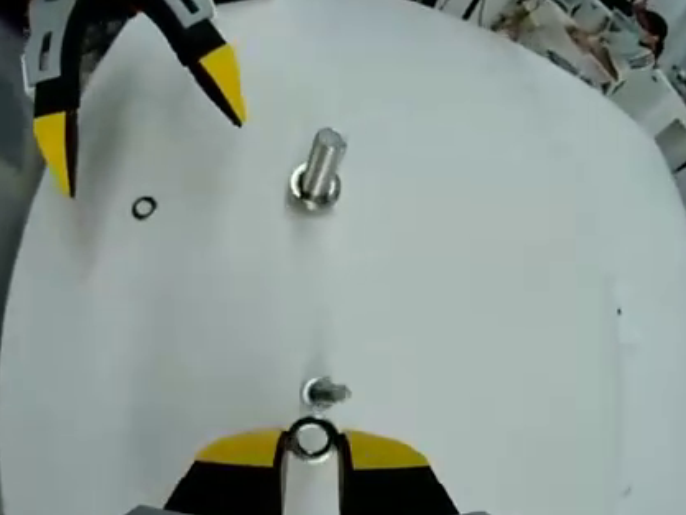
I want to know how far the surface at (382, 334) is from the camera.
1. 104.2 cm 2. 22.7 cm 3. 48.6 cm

2. 22.7 cm

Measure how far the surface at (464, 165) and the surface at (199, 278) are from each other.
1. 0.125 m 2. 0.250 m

2. 0.250 m

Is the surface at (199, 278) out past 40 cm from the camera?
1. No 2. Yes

1. No

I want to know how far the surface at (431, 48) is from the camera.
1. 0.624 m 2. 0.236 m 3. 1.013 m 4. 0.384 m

4. 0.384 m

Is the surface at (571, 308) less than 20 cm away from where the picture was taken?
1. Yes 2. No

2. No

